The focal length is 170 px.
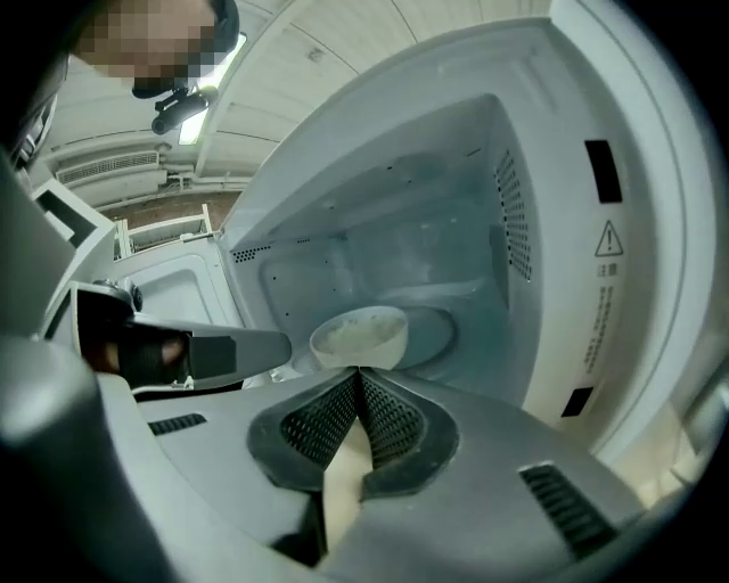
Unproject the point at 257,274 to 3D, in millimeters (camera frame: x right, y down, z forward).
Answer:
(-156, -19, 241)

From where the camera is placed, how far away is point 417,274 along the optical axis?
1.118 feet

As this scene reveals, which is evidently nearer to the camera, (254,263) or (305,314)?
(254,263)

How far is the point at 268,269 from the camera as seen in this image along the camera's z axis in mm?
256

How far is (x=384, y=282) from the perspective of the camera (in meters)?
0.39

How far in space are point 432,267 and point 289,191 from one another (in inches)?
11.24

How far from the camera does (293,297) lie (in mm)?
294

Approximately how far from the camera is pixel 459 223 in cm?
25.9

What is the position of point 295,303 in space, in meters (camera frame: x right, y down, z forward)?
(-0.115, 0.028, 0.296)

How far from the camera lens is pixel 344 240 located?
38.4cm

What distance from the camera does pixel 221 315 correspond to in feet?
0.66

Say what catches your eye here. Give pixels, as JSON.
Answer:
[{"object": "warning label", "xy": [606, 240]}]

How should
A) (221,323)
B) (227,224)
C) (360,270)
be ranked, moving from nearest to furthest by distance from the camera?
(227,224) < (221,323) < (360,270)

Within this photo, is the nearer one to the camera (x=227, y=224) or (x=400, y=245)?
(x=227, y=224)

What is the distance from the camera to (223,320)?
202 millimetres

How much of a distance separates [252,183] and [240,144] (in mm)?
3026

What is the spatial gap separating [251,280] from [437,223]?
0.32 m

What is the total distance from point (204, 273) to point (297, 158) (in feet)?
0.69
